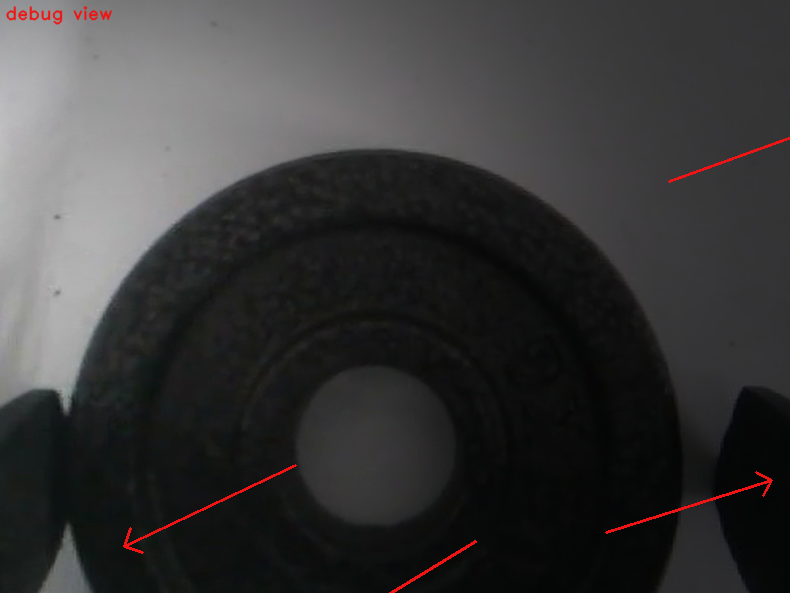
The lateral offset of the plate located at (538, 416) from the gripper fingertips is 0.019 metres right.
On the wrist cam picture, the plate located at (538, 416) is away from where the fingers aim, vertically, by 0.009 metres up.
